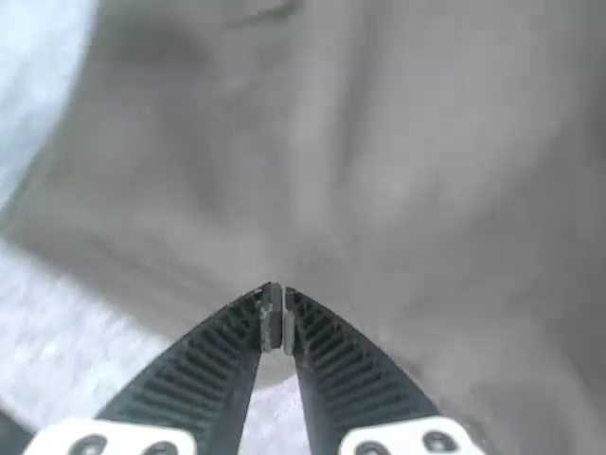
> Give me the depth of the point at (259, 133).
13.4 centimeters.
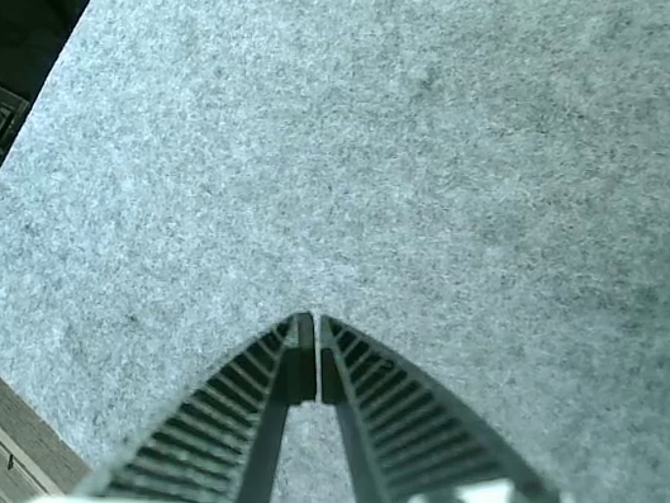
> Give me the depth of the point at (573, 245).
23.1 centimeters.
